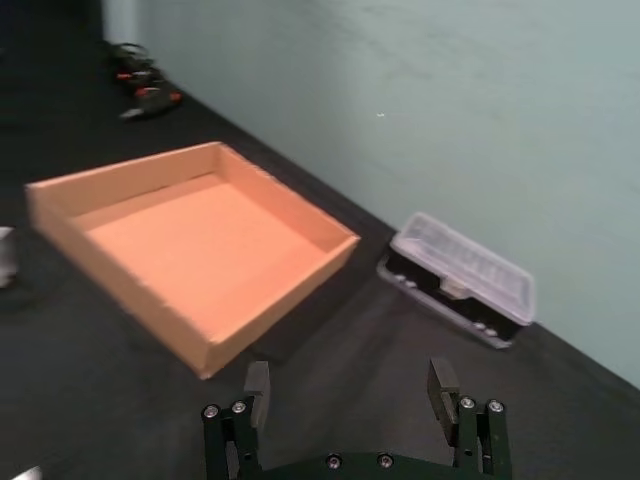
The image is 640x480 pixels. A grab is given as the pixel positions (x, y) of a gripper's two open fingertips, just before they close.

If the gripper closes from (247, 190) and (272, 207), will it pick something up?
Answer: No

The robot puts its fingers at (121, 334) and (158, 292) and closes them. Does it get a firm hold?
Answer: Yes

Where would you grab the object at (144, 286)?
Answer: [[266, 284], [317, 320]]

